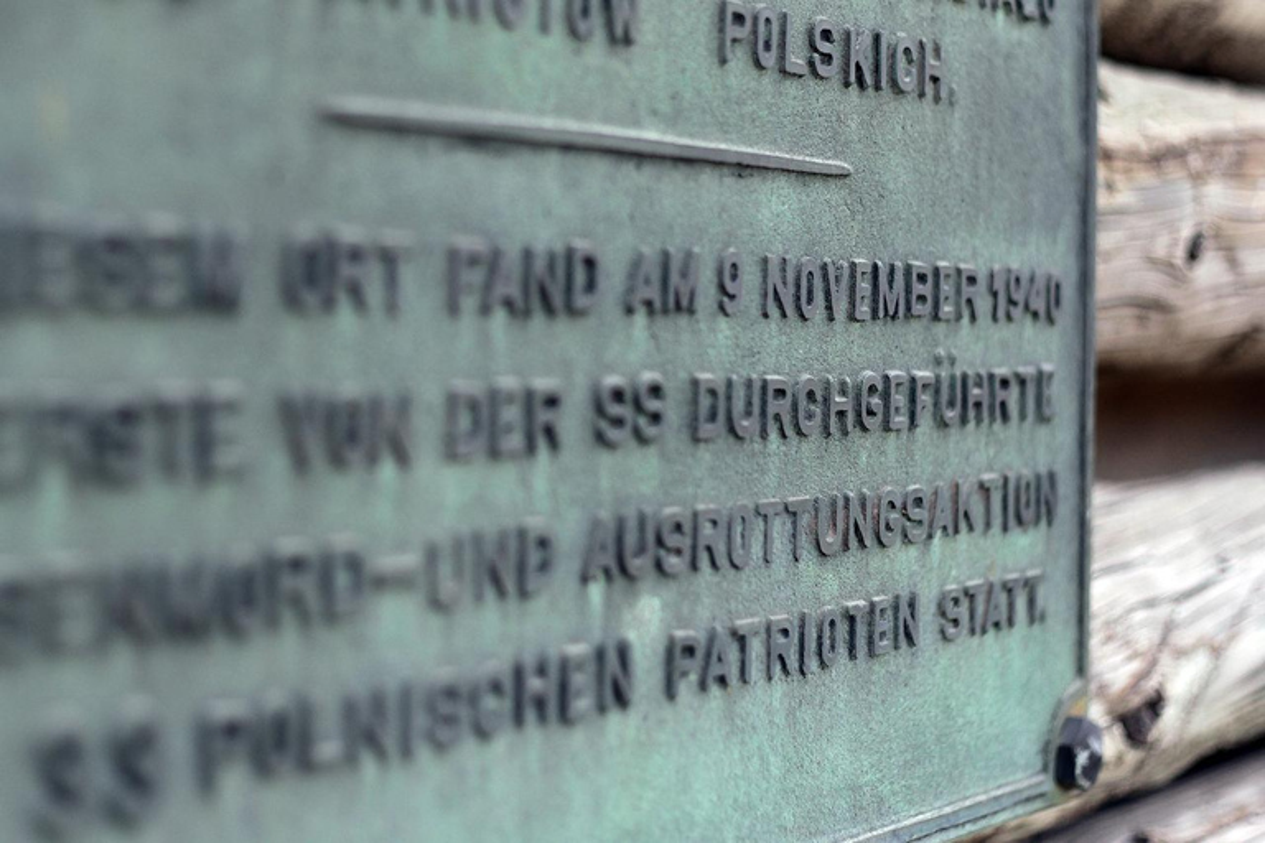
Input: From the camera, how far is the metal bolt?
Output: Approx. 51.3 cm
